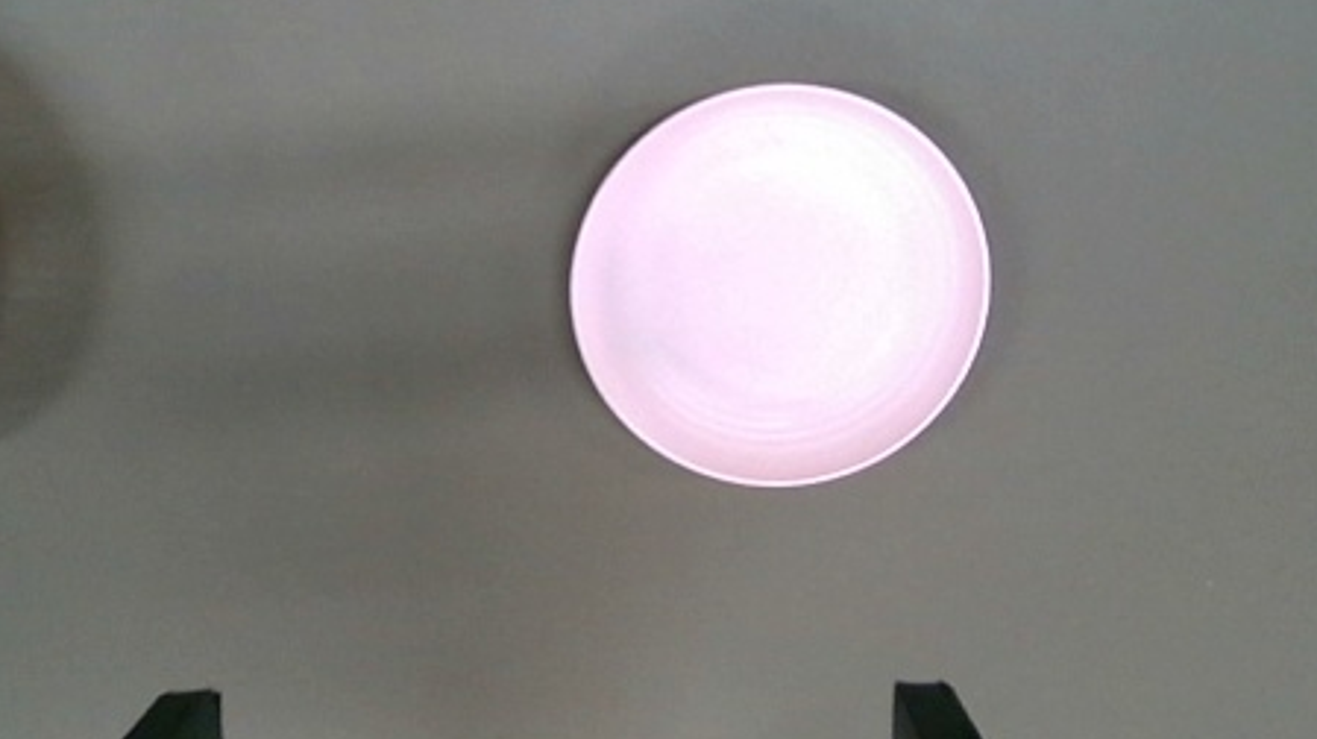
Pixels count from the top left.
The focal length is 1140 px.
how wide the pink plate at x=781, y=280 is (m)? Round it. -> Best guess: 0.20 metres.
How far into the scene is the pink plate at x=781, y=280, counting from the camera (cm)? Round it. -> That's 55 centimetres.
